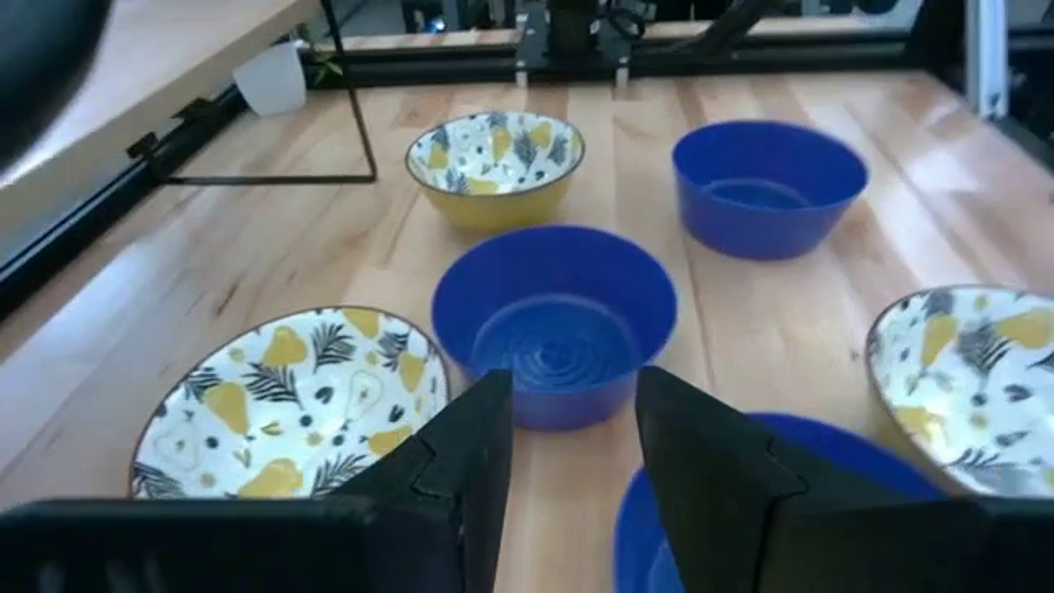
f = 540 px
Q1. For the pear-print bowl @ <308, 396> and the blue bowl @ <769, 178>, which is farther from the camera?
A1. blue bowl

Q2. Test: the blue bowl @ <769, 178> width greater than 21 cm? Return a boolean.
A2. False

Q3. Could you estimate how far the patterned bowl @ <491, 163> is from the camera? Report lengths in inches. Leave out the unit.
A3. 16

